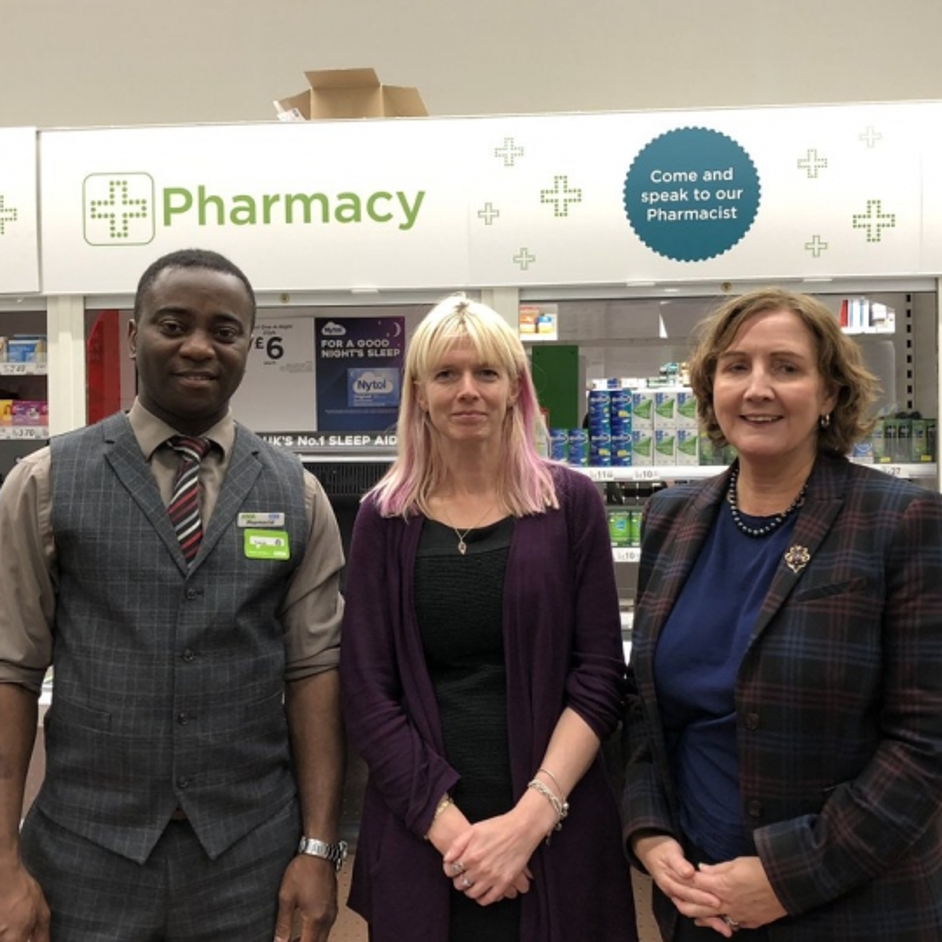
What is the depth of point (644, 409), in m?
3.959
